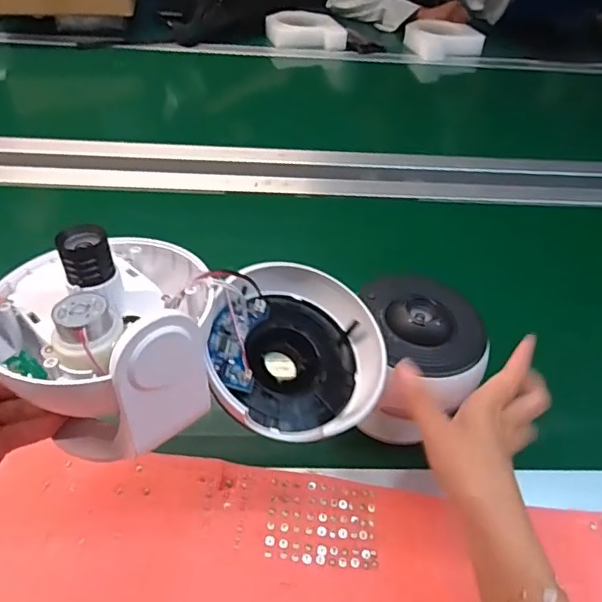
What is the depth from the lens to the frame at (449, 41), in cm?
117.5
